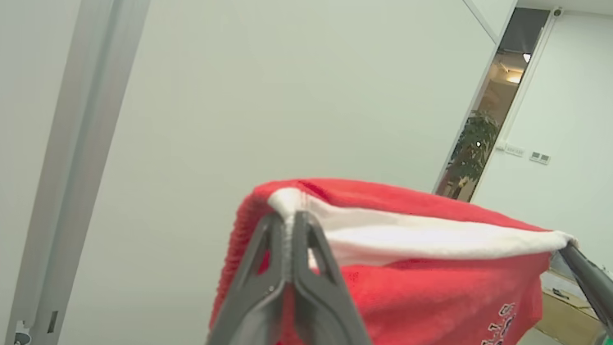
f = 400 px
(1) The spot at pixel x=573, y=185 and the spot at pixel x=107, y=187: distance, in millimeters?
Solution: 3929mm
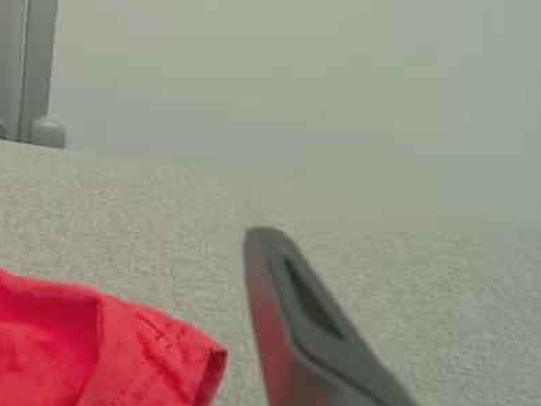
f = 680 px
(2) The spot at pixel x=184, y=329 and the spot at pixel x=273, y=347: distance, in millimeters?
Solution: 123mm
